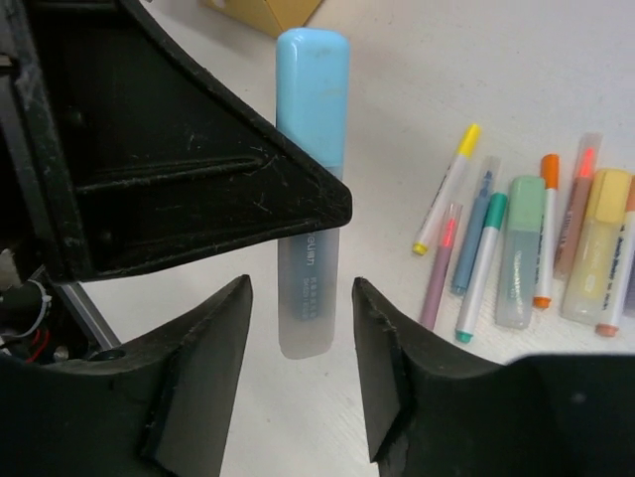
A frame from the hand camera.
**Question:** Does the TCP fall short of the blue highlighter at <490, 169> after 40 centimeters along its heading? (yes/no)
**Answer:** No.

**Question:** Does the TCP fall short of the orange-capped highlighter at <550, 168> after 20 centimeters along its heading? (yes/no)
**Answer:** No.

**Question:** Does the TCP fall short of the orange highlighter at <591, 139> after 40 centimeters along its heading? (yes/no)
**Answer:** No.

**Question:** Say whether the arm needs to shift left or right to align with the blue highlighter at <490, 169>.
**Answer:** Right, that's it.

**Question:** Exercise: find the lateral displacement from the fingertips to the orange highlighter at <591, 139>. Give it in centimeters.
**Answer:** About 22.1 centimeters right, I think.

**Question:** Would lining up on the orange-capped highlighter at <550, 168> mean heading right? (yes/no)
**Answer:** Yes.

